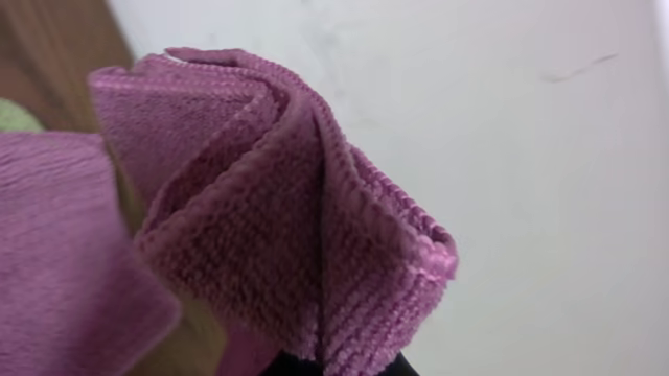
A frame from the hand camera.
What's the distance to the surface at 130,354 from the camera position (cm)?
19.4
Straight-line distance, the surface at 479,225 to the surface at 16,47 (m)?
0.344
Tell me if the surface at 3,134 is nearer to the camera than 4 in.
no
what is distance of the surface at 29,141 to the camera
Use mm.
167
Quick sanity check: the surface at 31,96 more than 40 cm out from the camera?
no
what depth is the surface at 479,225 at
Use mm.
276
